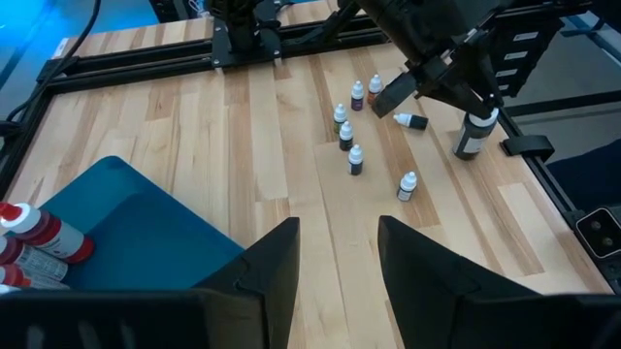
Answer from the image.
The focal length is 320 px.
- What's the z-distance of the spot at pixel column 506, row 251 from the camera?
- about 0.351 metres
- how far apart the spot at pixel column 590, row 131 and the spot at pixel column 50, row 67
- about 2.038 metres
- In terms of depth, which comes first from the camera: the spot at pixel column 590, row 131 or the spot at pixel column 502, row 184?
- the spot at pixel column 502, row 184
- What distance is there between the spot at pixel column 56, row 281 and the spot at pixel column 502, row 184?
- about 0.537 metres
- So is the spot at pixel column 280, row 103 further from the camera than 0.8 metres, would you say?
- no
- Camera distance of the spot at pixel column 94, row 39?
- about 0.656 metres
- what is distance of the spot at pixel column 50, row 67 to the camera
- about 0.576 metres
- Could you estimate how far the spot at pixel column 56, row 281 is from the camera?
- about 0.342 metres
